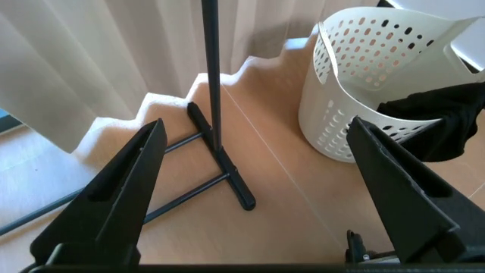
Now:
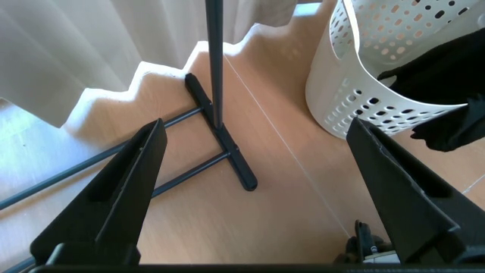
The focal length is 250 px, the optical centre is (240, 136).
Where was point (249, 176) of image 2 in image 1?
[248, 196]
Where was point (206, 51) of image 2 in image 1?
[206, 80]
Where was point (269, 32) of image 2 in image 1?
[263, 64]
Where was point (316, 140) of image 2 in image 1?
[310, 161]
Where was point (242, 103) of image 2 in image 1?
[239, 128]
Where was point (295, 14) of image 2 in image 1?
[285, 48]
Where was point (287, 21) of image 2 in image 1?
[278, 53]
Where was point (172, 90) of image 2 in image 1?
[175, 118]
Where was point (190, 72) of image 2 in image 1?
[192, 101]
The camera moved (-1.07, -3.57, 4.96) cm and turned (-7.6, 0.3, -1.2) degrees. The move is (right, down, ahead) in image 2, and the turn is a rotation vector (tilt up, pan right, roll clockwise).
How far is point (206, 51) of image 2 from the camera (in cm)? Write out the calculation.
In image 1: (206, 80)
Lens distortion: small
With the camera's turn undone = (206, 80) rotated by (7.6, -0.3, 1.2) degrees = (205, 43)
Disparity in y = 43 − 51 = -8 px, too small to triangulate
Estimated depth ≈ 85.1 cm
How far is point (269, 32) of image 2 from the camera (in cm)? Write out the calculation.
In image 1: (263, 64)
Lens distortion: small
With the camera's turn undone = (263, 64) rotated by (7.6, -0.3, 1.2) degrees = (265, 27)
Disparity in y = 27 − 32 = -5 px, too small to triangulate
Estimated depth ≈ 89.9 cm
